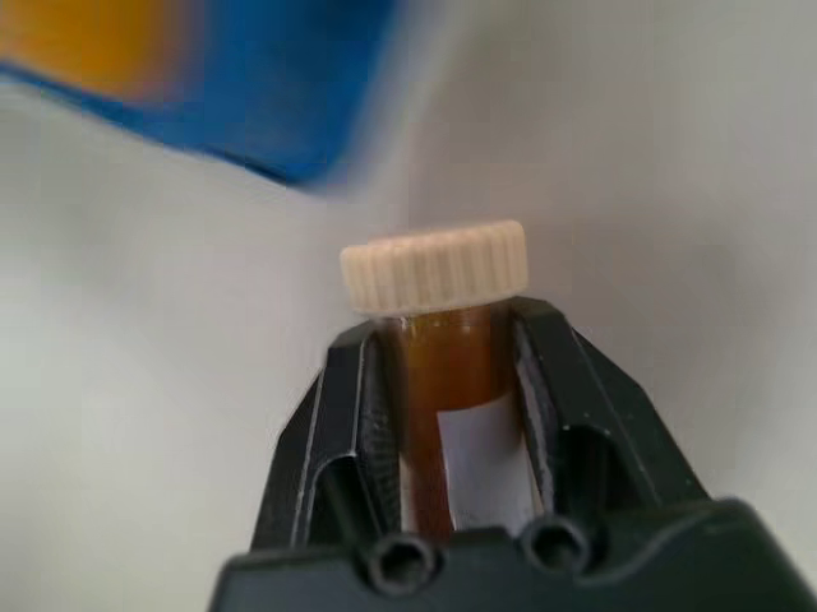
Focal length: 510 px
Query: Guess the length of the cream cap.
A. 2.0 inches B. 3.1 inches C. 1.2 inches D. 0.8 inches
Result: C
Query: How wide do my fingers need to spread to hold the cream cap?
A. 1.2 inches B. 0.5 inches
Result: B
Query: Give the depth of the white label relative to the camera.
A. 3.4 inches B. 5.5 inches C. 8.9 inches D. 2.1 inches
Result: A
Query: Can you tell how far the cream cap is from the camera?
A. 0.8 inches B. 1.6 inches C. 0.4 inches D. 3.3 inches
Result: D
